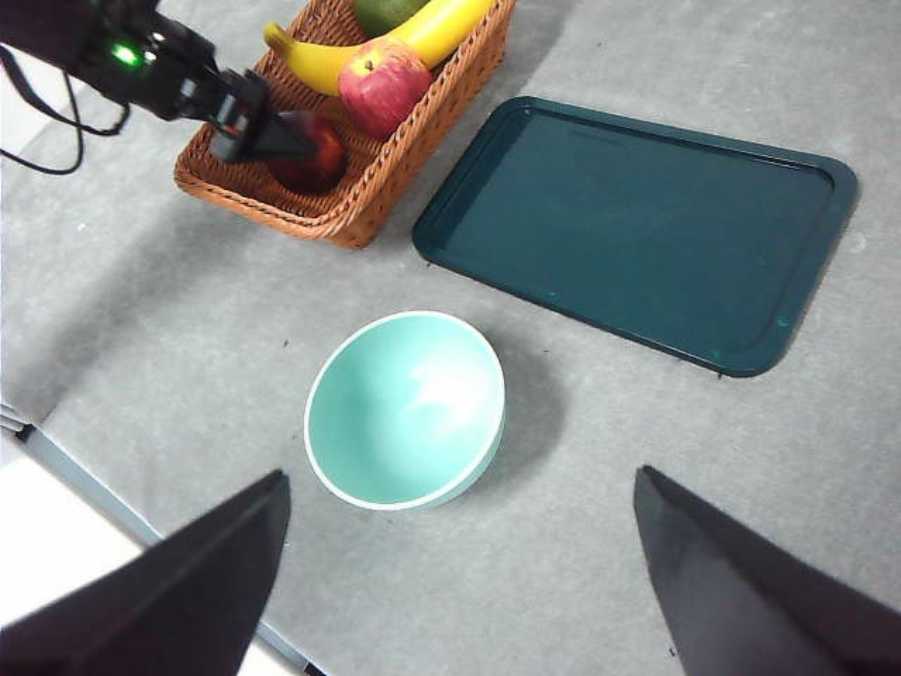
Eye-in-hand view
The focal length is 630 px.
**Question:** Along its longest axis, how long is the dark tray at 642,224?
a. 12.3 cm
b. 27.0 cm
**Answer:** b.

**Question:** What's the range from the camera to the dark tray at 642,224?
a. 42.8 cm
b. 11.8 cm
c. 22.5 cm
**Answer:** a.

